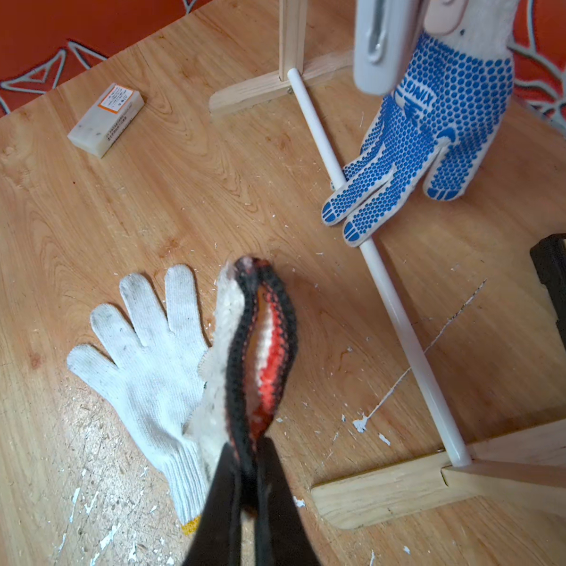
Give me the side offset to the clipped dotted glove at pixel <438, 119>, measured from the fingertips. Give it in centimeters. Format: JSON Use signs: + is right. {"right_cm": 12.9}
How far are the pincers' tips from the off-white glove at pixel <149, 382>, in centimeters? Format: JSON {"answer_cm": 21.9}
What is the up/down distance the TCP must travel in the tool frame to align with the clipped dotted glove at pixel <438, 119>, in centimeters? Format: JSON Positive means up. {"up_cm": 8.1}
